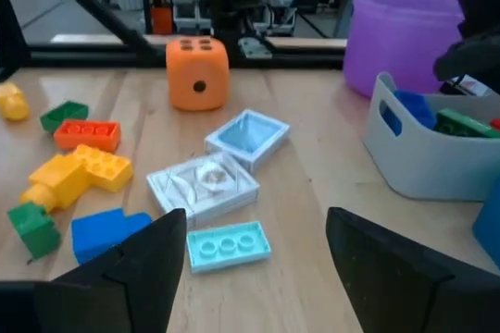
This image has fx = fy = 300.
Identify which of the orange die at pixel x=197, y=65 and the grey bin at pixel x=438, y=166 is closer to the gripper's fingertips. the grey bin
What is the depth of the blue brick at pixel x=230, y=245 relative to the orange die, as seen from the camera: farther or closer? closer
Across the image, toward the blue brick at pixel x=230, y=245, which way does the grey bin at pixel x=438, y=166 need to go? Left or right? left
On the screen, which way vertically is the blue brick at pixel x=230, y=245 from the orange die? Up or down? down
